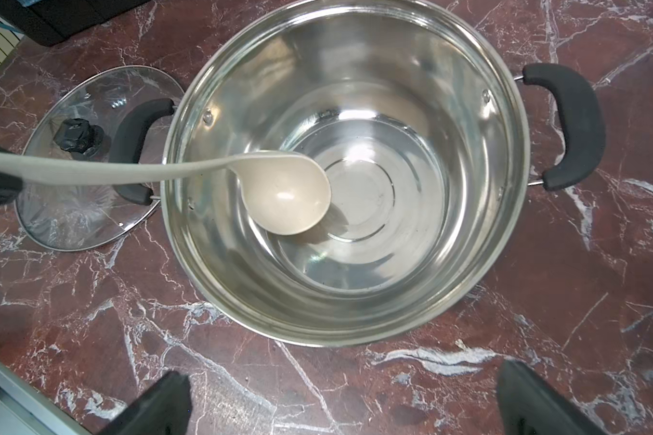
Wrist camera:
How far ahead of your fingertips is the pot at (360,80), counting only the way the gripper faces in m?
Roughly 0.272m

For the pot at (360,80), what's the left/right correction for the gripper in m?
0.017m right

If I want the jaws centered on the pot at (360,80) vertically in the wrist view, how far up or down do I go in m?
0.037m up

